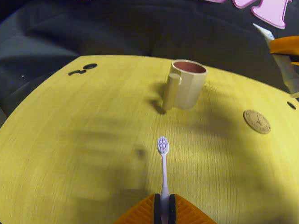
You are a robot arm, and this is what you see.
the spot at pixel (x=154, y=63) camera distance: 48.3 cm
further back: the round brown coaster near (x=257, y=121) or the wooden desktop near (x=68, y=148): the round brown coaster
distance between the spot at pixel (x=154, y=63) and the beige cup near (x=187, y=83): 28.3 cm
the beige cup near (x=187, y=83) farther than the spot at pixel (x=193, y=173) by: 5.2 cm
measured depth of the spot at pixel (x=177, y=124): 26.7 cm
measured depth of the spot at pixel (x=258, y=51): 36.1 cm
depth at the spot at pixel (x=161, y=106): 30.4 cm
